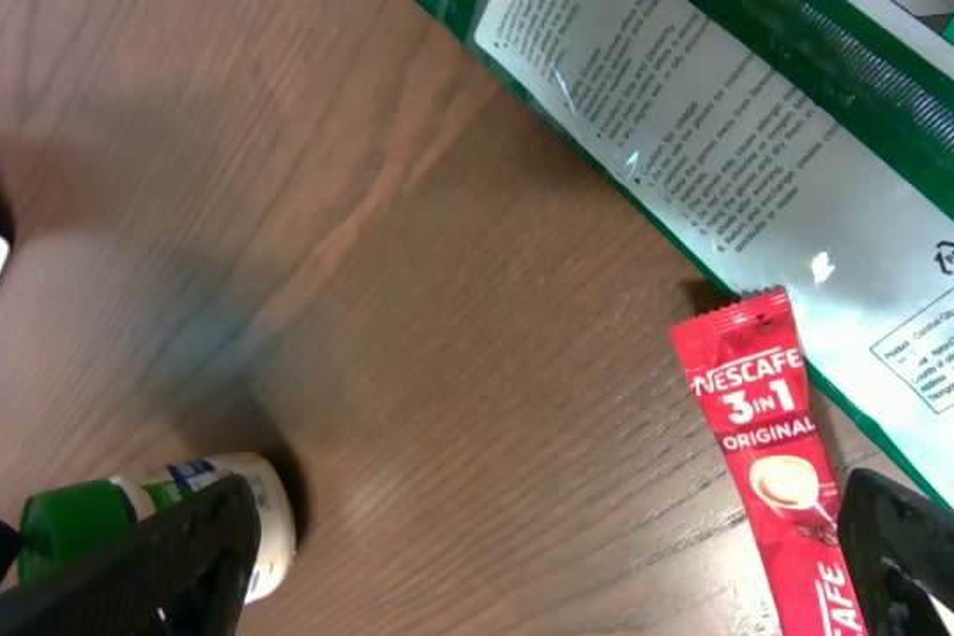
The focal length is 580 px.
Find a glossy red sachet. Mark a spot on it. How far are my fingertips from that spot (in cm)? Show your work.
Where the fingertips would meet: pixel (537, 526), depth ≈ 9.5 cm
Glossy red sachet: pixel (767, 440), depth ≈ 15.7 cm
Ahead = object depth − fingertip depth = 15.7 − 9.5 = 6.2 cm
Right of the fingertips ≈ 6.3 cm
Down from the fingertips ≈ 0.0 cm
Total distance = √(ahead² + right² + down²) = √(6.2² + 6.3² + 0.0²) = 8.8 cm
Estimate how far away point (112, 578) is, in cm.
6.4
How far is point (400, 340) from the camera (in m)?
0.233
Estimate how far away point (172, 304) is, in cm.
30.2
